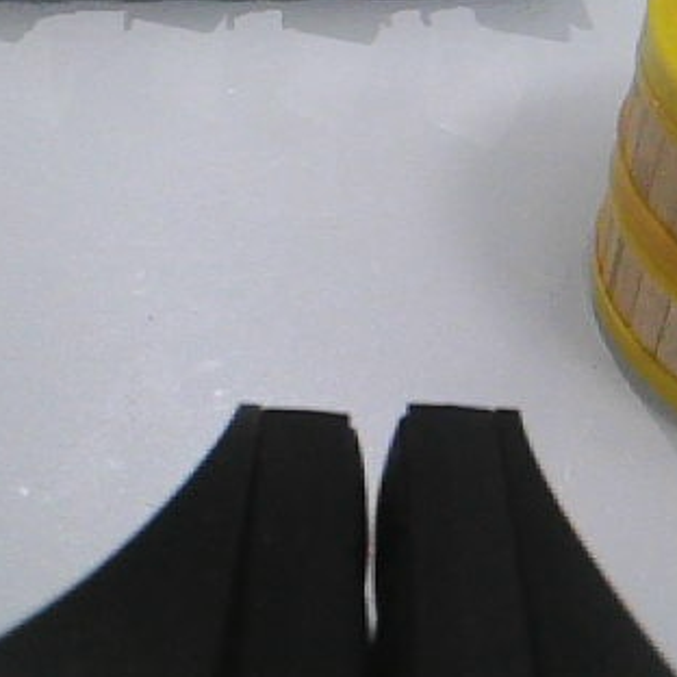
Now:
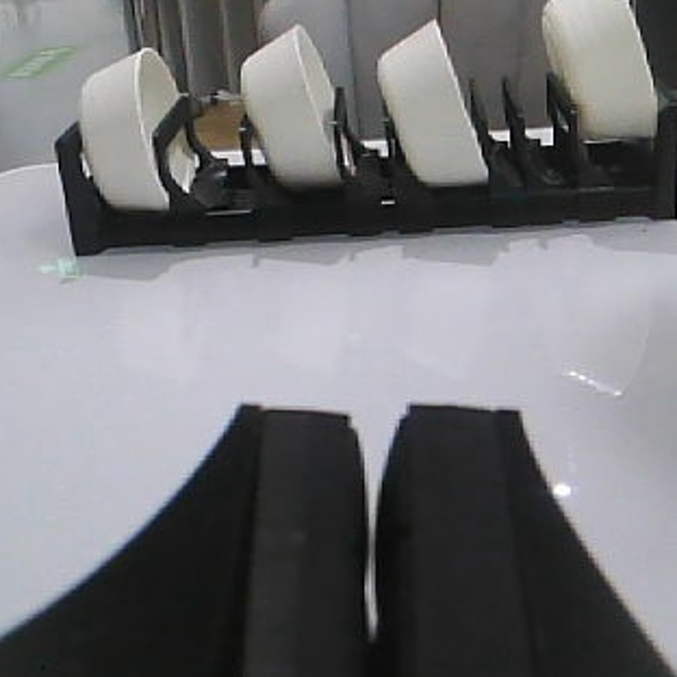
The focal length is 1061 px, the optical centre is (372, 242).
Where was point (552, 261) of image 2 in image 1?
[432, 41]
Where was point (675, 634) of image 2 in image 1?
hidden
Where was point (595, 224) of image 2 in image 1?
out of view
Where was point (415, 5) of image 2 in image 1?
out of view
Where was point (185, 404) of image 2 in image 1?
[60, 211]
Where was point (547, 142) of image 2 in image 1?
out of view
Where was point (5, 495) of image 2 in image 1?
out of view
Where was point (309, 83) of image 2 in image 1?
out of view
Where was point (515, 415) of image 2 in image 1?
on the gripper
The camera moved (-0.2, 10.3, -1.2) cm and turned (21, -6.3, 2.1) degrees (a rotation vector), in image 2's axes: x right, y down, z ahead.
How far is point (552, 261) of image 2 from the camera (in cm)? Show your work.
Match in image 1: (432, 41)
Lens distortion: small
With the camera's turn undone = (432, 41) rotated by (-21, 6.3, -2.1) degrees = (551, 430)
Shift in y = 430 - 261 = 169 px
Pixels from centre = 430 - 242 = 188 px
Depth = (focal length · move down - pixels from centre · move ahead) / shift = (1061 · 10.3 - 188 · (-1.2)) / 169 = (10928.3 - (-225.6)) / 169 = 11153.9 / 169 = 66.0 cm
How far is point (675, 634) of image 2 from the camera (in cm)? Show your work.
Match in image 1: hidden, so can't triangulate
Estimated depth ≈ 35.6 cm
